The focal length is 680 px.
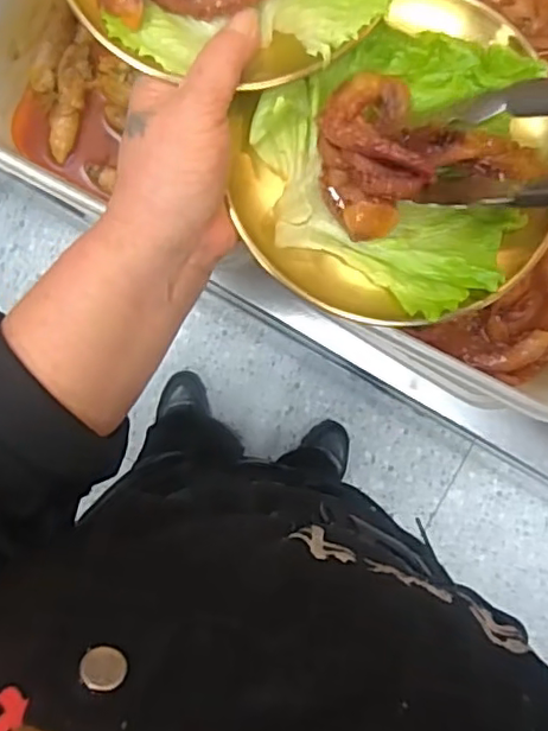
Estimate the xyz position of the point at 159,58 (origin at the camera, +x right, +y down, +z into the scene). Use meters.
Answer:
(-0.052, -0.139, 0.296)

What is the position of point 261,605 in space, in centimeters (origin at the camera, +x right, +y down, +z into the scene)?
(-0.5, 8.1, 24.0)

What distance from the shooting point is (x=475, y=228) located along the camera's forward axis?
12.60 inches

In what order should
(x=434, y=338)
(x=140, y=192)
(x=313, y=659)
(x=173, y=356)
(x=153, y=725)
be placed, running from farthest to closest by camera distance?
(x=173, y=356)
(x=434, y=338)
(x=140, y=192)
(x=313, y=659)
(x=153, y=725)

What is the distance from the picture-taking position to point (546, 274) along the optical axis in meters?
0.462

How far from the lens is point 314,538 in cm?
30.1

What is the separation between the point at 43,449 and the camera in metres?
0.294

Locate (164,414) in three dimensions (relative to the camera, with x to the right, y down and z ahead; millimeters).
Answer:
(-204, 87, 1266)

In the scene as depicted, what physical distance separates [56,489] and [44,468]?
0.011m

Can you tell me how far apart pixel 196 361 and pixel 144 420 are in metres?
0.146

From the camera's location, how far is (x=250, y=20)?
29.3 centimetres

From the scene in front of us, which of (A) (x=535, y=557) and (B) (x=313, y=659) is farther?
(A) (x=535, y=557)

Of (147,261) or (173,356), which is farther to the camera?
(173,356)

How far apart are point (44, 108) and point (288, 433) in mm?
918

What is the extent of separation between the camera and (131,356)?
0.304 m

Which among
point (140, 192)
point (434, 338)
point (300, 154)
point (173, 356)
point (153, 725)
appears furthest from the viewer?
point (173, 356)

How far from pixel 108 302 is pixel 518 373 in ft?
0.959

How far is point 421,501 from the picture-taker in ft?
4.371

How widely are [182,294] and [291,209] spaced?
0.064 meters

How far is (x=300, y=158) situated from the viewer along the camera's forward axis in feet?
1.036

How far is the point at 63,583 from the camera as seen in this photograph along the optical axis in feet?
0.772

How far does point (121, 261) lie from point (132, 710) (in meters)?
0.167

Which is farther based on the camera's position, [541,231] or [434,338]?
[434,338]
